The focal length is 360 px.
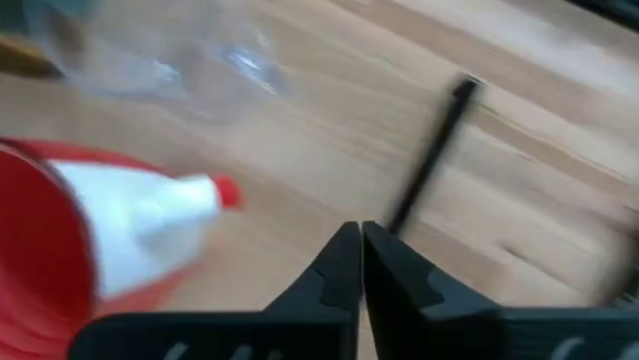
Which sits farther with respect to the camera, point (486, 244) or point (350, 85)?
point (486, 244)

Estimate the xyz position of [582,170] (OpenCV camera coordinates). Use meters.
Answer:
(0.245, -0.009, 0.322)

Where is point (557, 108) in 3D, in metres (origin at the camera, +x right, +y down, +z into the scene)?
(0.223, -0.067, 0.324)

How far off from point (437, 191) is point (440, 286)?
291mm

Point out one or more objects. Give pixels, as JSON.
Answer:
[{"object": "glass mug", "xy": [157, 53]}, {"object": "red-pink cup", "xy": [35, 252]}]

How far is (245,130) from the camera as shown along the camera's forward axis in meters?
0.217

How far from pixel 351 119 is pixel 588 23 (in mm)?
278

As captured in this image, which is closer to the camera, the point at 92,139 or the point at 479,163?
the point at 92,139

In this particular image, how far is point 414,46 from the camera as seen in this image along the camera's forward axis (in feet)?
1.117

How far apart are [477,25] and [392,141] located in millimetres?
208

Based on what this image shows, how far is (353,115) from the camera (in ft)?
0.688

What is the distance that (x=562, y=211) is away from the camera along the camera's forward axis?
0.326 m

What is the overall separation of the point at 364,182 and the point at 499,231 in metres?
0.197

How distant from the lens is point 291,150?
21.4 centimetres

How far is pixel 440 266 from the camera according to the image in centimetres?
34.2

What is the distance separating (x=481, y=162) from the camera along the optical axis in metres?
0.335

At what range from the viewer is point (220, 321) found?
0.114ft

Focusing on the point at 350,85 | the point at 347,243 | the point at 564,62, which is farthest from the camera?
the point at 564,62
